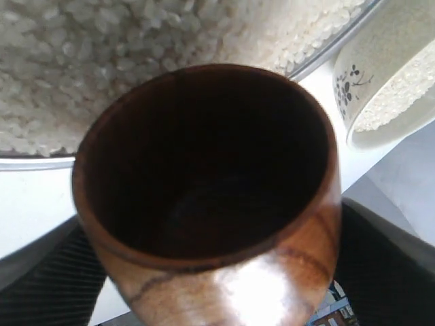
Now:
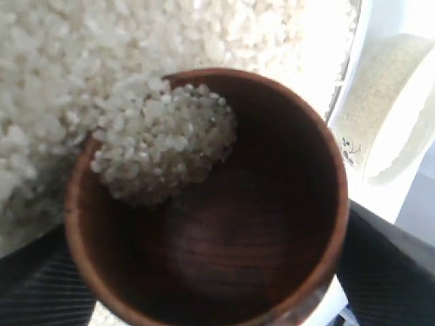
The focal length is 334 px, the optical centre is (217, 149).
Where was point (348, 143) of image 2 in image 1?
[357, 72]
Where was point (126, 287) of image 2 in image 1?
on the gripper
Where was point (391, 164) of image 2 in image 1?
[378, 130]
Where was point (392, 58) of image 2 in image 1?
out of view
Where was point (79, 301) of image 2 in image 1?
on the gripper
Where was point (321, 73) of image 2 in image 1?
out of view
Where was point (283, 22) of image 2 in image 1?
out of view
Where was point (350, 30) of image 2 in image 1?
out of view
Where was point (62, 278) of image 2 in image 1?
on the gripper
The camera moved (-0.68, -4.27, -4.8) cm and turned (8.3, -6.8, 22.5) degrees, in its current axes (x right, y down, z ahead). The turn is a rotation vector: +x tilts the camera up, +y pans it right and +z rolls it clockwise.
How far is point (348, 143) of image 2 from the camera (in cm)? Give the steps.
Match in image 1: (357, 72)
Lens distortion: small
Corrected for the turn = (357, 72) rotated by (-8.3, 6.8, -22.5) degrees = (367, 62)
Disparity in y = 62 - 143 = -81 px
Pixels from centre = 62 - 149 = -87 px
Depth = (focal length * move down - pixels from centre * move ahead) / disparity = (334 * (-4.27) - (-87) * (-4.8)) / (-81) = (-1426.18 - 417.6) / (-81) = -1843.78 / (-81) = 22.8 cm
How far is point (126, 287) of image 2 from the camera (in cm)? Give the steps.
Match in image 1: it moves with the camera, so can't triangulate
Depth by eye ≈ 8.7 cm
